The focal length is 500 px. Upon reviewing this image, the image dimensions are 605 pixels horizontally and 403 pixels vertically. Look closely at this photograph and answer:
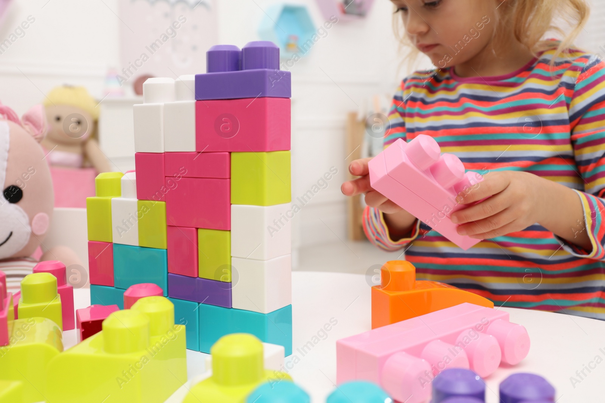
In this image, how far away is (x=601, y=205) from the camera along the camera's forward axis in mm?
609

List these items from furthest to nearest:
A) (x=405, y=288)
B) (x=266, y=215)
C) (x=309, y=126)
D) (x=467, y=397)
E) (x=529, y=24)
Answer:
1. (x=309, y=126)
2. (x=529, y=24)
3. (x=405, y=288)
4. (x=266, y=215)
5. (x=467, y=397)

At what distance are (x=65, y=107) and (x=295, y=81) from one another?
1078mm

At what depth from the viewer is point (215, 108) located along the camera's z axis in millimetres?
409

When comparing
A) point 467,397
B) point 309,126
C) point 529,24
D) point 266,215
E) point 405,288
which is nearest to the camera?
point 467,397

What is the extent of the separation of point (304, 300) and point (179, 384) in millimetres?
229

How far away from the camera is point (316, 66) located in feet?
7.50

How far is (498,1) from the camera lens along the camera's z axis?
0.70m

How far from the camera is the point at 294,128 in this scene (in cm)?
212

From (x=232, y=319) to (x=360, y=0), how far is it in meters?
2.27

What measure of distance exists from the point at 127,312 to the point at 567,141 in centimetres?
63

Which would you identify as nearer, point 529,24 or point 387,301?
point 387,301

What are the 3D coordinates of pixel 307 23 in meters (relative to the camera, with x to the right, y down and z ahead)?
(0.02, -0.79, 2.21)

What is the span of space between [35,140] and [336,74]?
5.86 feet

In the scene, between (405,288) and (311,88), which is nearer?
(405,288)

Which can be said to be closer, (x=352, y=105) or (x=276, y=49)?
(x=276, y=49)

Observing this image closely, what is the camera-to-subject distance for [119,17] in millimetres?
1696

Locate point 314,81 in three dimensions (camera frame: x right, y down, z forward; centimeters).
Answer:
(5, -55, 229)

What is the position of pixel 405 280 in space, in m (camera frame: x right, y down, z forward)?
(0.10, 0.07, 0.47)

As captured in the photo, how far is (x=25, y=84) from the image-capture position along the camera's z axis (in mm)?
1536

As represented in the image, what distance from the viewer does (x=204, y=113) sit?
0.41 meters

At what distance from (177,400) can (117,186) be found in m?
0.24

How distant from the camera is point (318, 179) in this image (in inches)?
92.7
